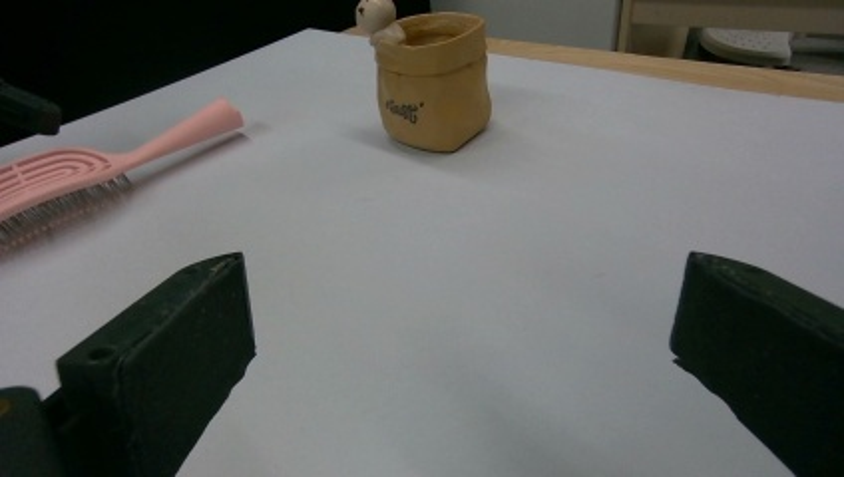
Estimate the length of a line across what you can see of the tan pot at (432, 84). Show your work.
True size ≈ 7.6 cm
Edges: (376, 78), (486, 70)
Apparent size = √((486 - 376)² + (78 - 70)²) = 110 px
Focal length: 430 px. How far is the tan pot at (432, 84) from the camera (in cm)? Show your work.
Depth = focal length × true size / apparent size = 430 × 7.6 / 110 = 29.7 cm
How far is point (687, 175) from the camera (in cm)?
25.0
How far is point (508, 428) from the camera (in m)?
0.157
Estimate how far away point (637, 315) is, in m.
0.184
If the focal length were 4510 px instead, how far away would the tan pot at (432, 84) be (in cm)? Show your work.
Depth = focal length × true size / apparent size = 4510 × 7.6 / 110 = 311.6 cm
